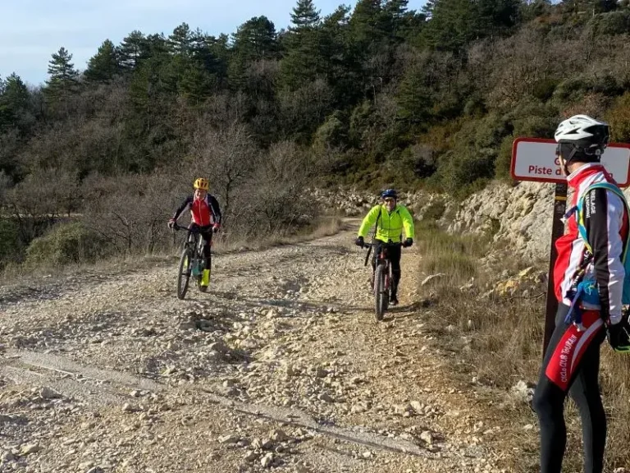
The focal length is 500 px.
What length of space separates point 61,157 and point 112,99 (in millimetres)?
10577

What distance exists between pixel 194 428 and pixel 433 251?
8.84 m

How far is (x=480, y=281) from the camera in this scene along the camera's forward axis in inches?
301

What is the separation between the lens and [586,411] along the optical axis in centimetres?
251

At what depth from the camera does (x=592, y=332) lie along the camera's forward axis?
2436 mm

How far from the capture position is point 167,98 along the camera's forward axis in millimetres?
50875

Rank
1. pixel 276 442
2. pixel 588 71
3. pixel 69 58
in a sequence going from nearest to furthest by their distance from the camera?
pixel 276 442 → pixel 588 71 → pixel 69 58

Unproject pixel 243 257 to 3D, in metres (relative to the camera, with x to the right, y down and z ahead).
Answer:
(-1.69, 0.49, 11.77)

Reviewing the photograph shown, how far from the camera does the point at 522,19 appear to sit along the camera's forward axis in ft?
161

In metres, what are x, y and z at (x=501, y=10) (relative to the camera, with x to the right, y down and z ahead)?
(17.97, -21.77, 48.09)

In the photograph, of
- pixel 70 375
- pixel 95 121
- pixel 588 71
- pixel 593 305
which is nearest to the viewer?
pixel 593 305

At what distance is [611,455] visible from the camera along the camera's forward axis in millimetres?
2854

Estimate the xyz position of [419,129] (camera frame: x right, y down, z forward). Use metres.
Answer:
(8.24, -8.43, 39.34)

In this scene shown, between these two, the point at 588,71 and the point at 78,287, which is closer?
the point at 78,287

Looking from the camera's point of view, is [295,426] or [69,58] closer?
[295,426]

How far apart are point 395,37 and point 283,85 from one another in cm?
1353

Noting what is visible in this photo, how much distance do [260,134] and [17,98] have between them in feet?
86.7

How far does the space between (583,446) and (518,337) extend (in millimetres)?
2275

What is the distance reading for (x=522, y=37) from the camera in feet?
137

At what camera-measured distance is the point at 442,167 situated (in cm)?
3008

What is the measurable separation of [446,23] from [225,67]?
23.3m

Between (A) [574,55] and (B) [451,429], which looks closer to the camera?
(B) [451,429]

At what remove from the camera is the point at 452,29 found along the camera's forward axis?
47125mm
